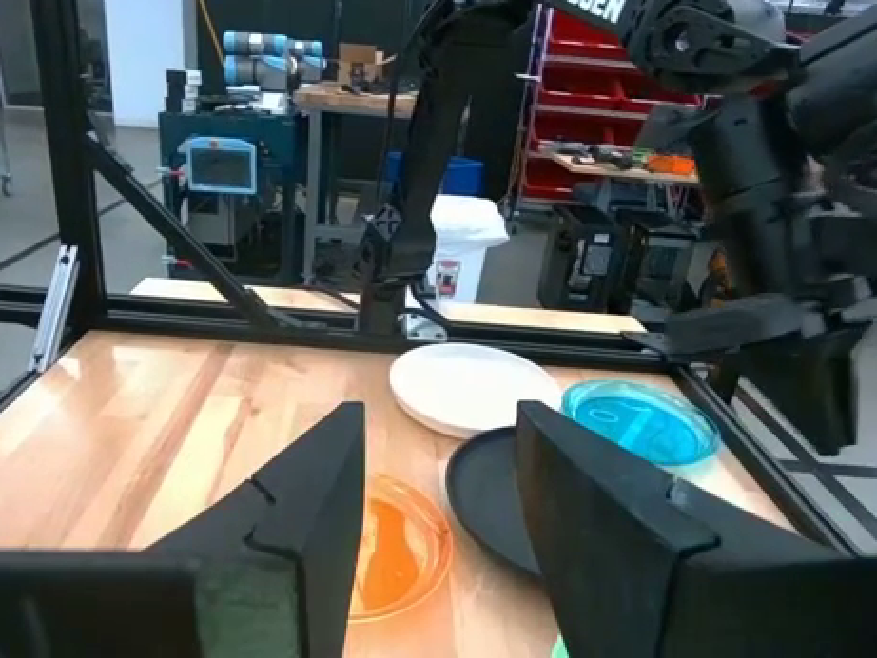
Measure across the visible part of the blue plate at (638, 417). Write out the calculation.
Physical span ~ 15.0 cm
Edge pixels: (577, 386), (712, 453)
Span in pixels = sqrt((712 - 577)**2 + (453 - 386)**2) = 151 px
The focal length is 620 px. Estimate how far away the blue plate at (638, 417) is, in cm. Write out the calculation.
Distance from the camera = focal length * physical span / span in pixels = 620 * 15.0 / 151 = 61.6 cm
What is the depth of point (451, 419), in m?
0.624
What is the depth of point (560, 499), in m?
0.084
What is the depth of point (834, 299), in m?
0.336
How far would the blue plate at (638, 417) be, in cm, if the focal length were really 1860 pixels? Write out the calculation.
Distance from the camera = focal length * physical span / span in pixels = 1860 * 15.0 / 151 = 184.8 cm
